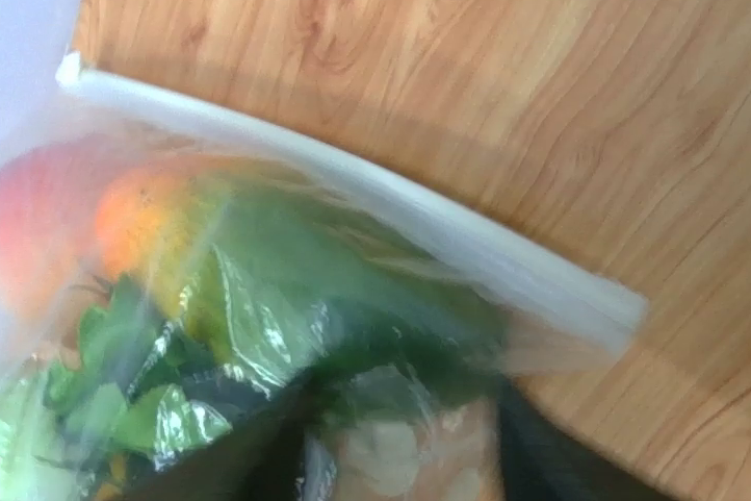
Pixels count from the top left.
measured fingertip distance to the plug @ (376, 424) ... plug not found
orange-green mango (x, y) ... (153, 223)
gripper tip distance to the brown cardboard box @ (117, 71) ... not in the image
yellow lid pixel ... no yellow lid in view
